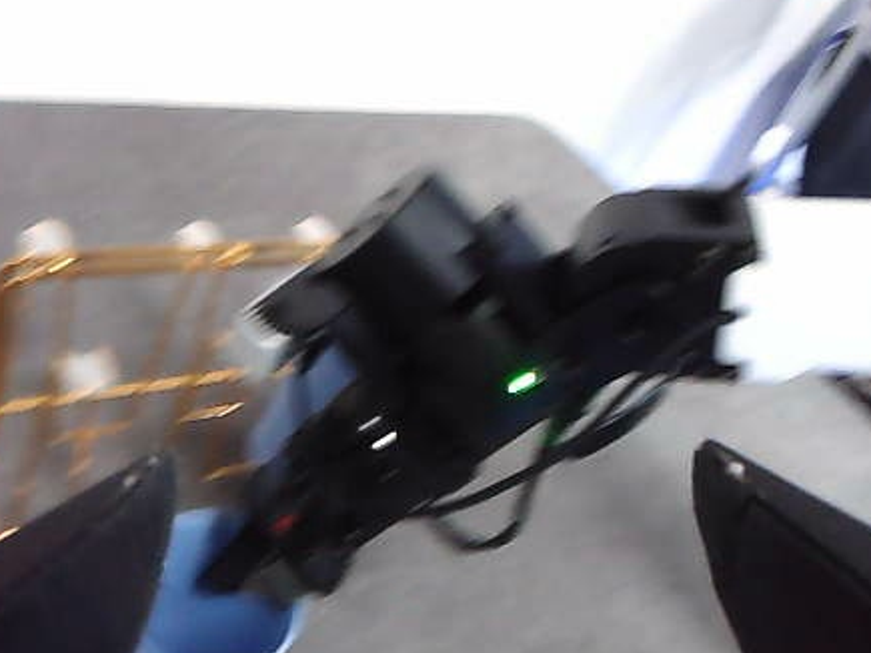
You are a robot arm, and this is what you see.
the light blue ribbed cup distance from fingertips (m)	0.389
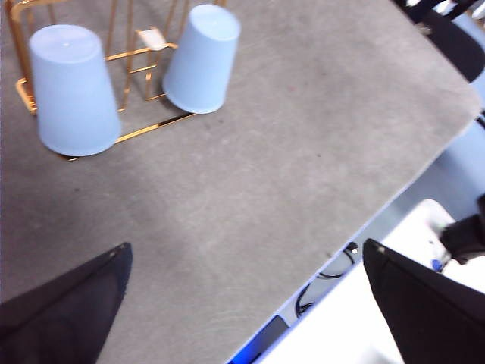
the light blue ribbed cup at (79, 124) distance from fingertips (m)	0.278
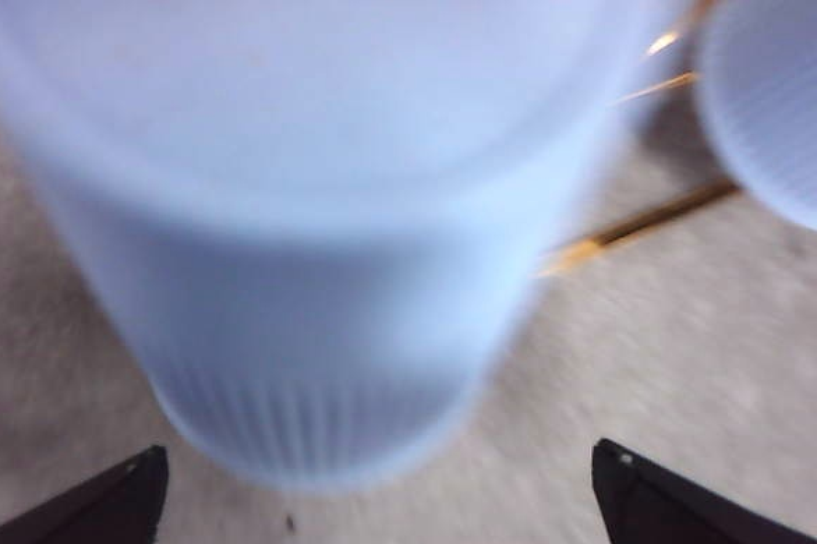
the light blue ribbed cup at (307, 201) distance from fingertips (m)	0.056
